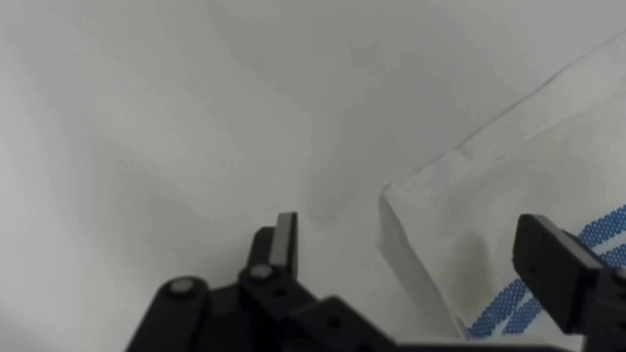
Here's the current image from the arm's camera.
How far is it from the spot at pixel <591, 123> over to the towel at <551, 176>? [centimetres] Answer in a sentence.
Measured in 3D, the distance from the spot at pixel <591, 123> to the towel at <551, 176> is 2.5 centimetres.

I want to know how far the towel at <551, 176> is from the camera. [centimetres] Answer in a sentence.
The towel at <551, 176> lies at roughly 17.9 centimetres from the camera.

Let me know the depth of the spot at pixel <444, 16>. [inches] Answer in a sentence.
The spot at pixel <444, 16> appears at a camera distance of 6.7 inches.

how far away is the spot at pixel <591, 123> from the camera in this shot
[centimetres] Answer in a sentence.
The range from the camera to the spot at pixel <591, 123> is 17.7 centimetres.

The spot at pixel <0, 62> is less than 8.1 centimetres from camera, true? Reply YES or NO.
NO

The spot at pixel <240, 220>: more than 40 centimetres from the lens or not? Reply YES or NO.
NO

